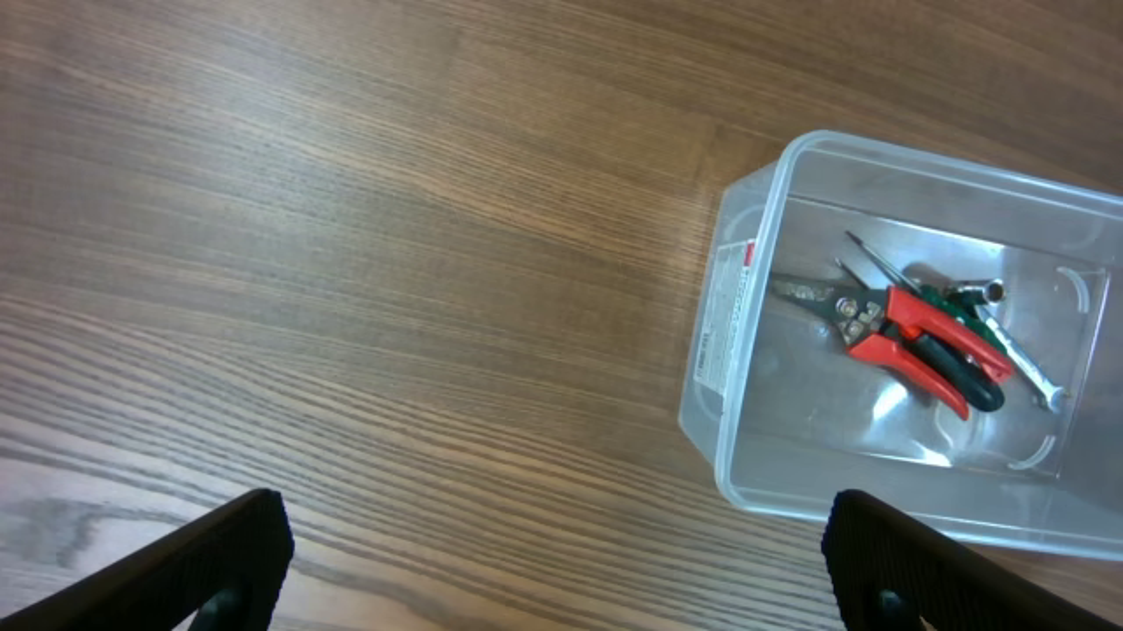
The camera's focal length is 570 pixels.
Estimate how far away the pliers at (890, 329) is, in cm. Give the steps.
Real size ≈ 15.5 cm
Opposite edges: (796, 277), (1001, 392)
Apparent size = √((1001 − 796)² + (392 − 277)²) = 235 px
Depth = focal length × real size / apparent size = 570 × 15.5 / 235 = 37.6 cm
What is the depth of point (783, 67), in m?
0.357
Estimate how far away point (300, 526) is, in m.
0.347
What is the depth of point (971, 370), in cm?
36.2
